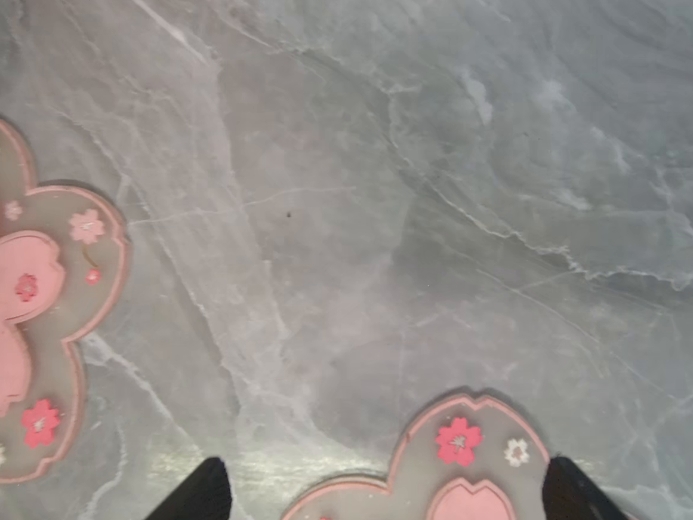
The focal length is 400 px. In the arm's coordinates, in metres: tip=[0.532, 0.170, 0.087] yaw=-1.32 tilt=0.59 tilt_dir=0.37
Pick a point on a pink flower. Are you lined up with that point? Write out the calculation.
Pink flower: pixel (460, 437)
Spot straight below the gripper: (394, 402)
Offset right in the picture ≈ 0.026 m
Offset up in the picture ≈ -0.013 m
Picture right, in the arm's axes = (cos(yaw), sin(yaw)) = (cos(-1.32), sin(-1.32)) = (0.248, -0.969)
Picture up, in the arm's axes = (-sin(yaw), cos(yaw)) = (0.969, 0.248)
Move = offset right · picture right + offset up · picture up = 0.026 · (0.248, -0.969) + (-0.013) · (0.969, 0.248) = (-0.006, -0.028) m
New position = tip + move = (0.532, 0.170) + (-0.006, -0.028) = (0.526, 0.142) m
Distance to move = √((-0.006)² + (-0.028)²) = 0.029 m
Lined up (within 0.02 m)? 0.029 ≥ 0.02, so no
